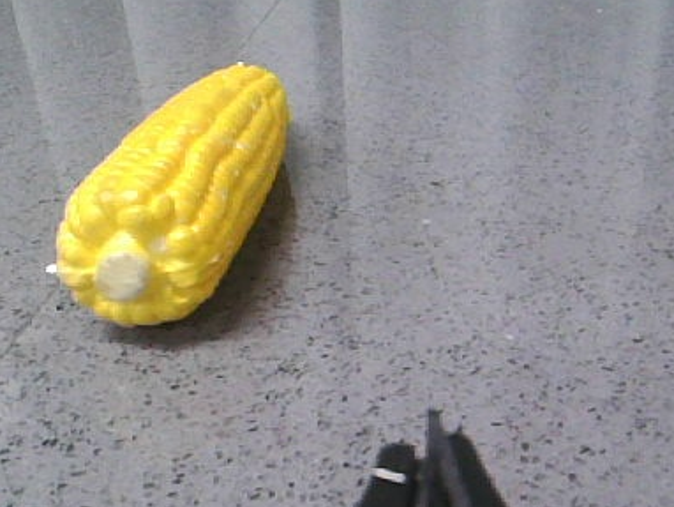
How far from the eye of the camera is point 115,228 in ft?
0.808

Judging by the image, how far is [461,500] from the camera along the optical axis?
0.093m

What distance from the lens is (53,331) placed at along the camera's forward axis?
0.275 metres

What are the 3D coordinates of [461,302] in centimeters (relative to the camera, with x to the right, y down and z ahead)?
(4.0, 1.6, 27.7)

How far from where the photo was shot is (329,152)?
391 millimetres

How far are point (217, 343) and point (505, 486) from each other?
10.0cm

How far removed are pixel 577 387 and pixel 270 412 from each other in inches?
3.33

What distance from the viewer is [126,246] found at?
9.66 inches

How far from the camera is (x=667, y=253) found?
0.297 metres

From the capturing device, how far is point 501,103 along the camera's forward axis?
439 mm

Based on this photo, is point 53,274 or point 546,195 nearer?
point 53,274

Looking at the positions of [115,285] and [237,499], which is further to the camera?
[115,285]

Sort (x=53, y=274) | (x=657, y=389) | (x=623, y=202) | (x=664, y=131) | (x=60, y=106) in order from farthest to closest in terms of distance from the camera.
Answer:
(x=60, y=106)
(x=664, y=131)
(x=623, y=202)
(x=53, y=274)
(x=657, y=389)

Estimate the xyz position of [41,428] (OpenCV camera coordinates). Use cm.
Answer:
(-7.6, 4.6, 23.5)

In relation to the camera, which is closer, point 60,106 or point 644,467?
point 644,467

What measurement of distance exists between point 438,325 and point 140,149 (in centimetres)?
10.5

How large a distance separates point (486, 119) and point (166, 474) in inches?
10.32

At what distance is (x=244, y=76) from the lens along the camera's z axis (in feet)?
1.156

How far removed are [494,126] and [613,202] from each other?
0.301ft

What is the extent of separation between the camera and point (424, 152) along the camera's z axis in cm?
38.6

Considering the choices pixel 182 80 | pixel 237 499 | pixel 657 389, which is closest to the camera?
pixel 237 499

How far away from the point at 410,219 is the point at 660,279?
95 mm

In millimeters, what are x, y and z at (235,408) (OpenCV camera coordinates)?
(-27, 42, 237)
